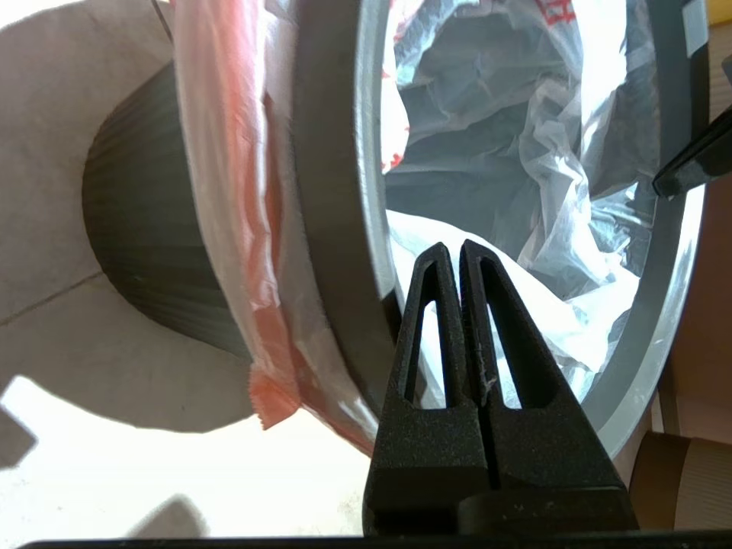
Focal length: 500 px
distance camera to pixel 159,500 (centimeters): 37.2
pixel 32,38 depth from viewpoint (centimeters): 31.4
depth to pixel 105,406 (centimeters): 34.7
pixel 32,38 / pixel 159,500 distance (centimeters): 31.5
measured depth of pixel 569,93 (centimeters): 24.0
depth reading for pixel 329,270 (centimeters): 11.2
